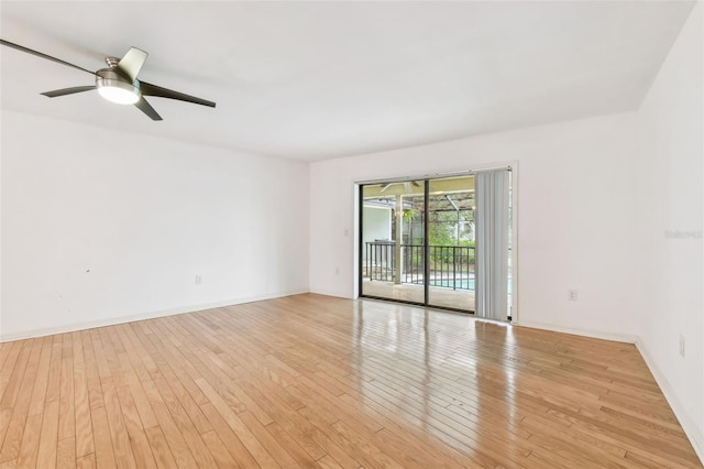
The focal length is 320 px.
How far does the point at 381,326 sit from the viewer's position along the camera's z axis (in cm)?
396

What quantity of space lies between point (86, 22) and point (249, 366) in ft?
8.76

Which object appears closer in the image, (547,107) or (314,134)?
(547,107)

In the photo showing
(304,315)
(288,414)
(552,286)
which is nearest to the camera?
(288,414)

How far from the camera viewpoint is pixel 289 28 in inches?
76.4

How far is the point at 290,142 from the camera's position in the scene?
4.58m

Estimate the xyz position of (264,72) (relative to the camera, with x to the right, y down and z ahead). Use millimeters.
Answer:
(-684, -1270, 2473)

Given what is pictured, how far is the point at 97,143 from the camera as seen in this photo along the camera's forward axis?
154 inches

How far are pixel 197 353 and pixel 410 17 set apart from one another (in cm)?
327

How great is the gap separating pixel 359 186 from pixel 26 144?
431cm

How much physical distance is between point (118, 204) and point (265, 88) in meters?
2.74

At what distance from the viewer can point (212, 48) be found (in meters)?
2.16

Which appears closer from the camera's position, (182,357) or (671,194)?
(671,194)

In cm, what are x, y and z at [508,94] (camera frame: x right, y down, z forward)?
(143, -128, 288)

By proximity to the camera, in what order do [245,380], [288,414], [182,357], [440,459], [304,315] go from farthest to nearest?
[304,315], [182,357], [245,380], [288,414], [440,459]

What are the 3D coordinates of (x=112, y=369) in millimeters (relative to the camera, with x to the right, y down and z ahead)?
(-2062, 1161, 2723)

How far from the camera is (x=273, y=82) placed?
264 centimetres

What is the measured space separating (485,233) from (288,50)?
3226 mm

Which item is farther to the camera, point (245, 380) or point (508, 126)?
point (508, 126)

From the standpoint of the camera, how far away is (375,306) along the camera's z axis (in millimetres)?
5004

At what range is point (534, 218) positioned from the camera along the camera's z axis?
12.6 ft

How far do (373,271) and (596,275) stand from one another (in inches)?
178

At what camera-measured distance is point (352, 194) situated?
5.59 metres
